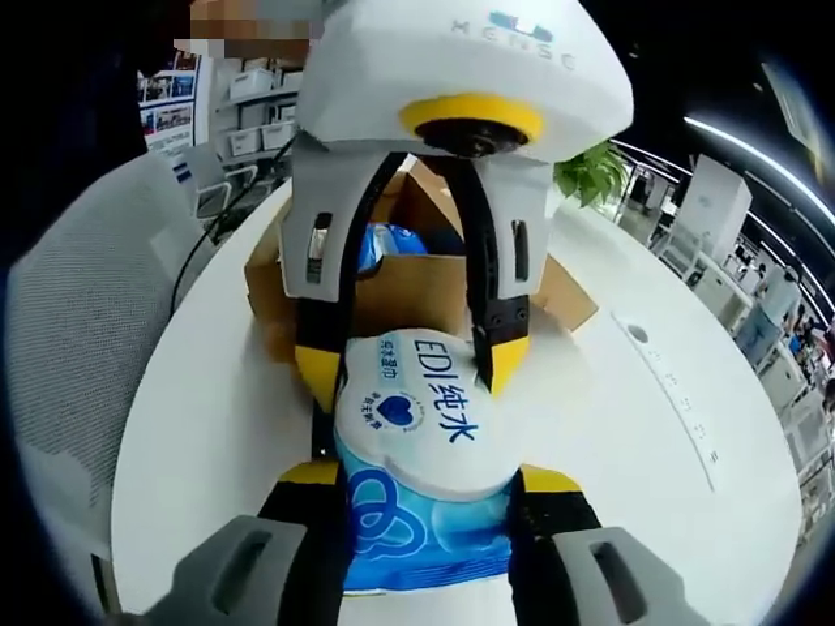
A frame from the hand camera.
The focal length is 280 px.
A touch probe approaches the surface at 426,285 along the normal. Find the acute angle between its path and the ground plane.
3 deg

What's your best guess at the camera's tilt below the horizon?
40 deg

